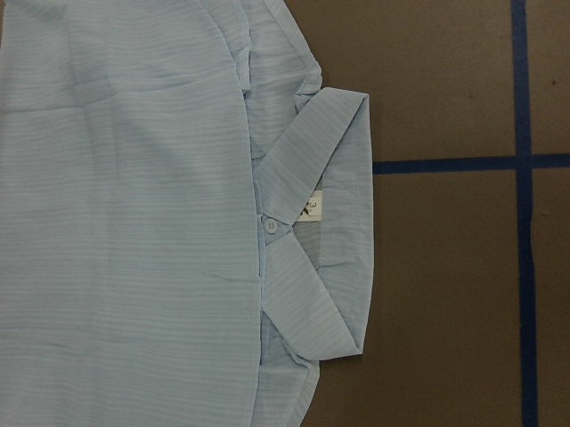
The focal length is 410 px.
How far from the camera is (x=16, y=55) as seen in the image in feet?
1.55

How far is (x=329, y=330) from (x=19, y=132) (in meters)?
0.40

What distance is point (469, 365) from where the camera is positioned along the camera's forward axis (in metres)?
0.29

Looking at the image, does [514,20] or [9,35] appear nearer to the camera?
[514,20]

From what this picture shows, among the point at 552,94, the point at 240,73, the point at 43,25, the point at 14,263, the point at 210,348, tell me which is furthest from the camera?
the point at 43,25

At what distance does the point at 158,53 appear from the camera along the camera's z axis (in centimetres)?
40.8

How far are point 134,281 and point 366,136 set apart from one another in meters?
0.24

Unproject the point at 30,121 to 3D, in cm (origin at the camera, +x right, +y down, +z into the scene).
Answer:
(-28.1, -10.0, 45.1)

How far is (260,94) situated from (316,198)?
0.11 m

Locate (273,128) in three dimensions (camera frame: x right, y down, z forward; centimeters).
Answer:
(-1.1, -7.2, 35.5)

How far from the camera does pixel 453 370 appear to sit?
28.9cm

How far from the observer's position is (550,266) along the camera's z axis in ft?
0.91

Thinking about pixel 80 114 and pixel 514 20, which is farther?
pixel 80 114

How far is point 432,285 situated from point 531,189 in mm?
96

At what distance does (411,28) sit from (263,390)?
31.4cm

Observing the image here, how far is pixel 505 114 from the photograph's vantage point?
30.1cm

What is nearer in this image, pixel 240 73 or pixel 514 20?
pixel 514 20

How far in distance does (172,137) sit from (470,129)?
257mm

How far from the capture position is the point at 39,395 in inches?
15.33

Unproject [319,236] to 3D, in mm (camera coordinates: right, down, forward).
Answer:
(26, 19, 328)

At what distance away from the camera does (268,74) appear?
0.36 m

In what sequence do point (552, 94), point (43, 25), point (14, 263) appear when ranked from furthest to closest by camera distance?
point (43, 25)
point (14, 263)
point (552, 94)

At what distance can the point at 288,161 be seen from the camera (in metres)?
0.34
